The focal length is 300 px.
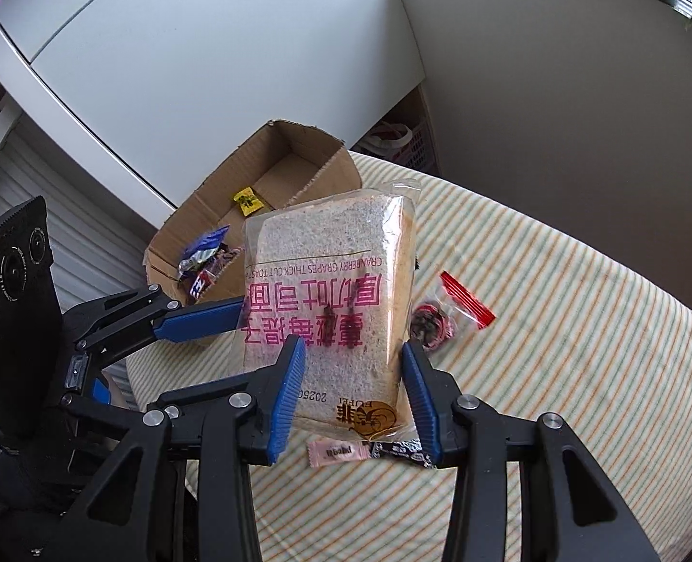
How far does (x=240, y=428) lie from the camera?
0.223 feet

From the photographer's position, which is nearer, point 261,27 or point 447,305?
point 447,305

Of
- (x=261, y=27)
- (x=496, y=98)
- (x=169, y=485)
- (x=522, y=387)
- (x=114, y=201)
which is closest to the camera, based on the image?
(x=169, y=485)

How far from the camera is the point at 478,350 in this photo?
19.8cm

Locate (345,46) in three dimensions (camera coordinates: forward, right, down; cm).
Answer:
(41.2, -0.2, -42.6)

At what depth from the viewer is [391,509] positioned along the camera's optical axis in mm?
166

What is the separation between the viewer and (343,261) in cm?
12.2

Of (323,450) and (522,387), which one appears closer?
(522,387)

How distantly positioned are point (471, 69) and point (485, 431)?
2.258ft

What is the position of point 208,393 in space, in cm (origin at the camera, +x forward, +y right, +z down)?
(9.5, -5.0, 4.1)

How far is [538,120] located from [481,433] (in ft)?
2.200

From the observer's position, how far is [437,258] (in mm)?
242

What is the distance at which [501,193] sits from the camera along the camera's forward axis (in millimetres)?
748

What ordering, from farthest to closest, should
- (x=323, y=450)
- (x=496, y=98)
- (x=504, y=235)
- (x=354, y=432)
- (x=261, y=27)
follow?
(x=496, y=98) > (x=261, y=27) > (x=504, y=235) > (x=323, y=450) > (x=354, y=432)

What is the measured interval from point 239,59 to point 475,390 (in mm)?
484

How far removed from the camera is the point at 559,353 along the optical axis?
0.558 ft

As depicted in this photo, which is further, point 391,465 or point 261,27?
point 261,27

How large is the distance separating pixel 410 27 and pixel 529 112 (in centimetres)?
32.5

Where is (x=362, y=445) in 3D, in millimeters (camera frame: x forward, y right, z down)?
(197, 12, 123)

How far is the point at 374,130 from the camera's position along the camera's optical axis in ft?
2.365

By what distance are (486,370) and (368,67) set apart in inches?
22.30

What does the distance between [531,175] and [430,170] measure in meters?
0.324

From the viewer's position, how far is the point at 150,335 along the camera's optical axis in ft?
0.442
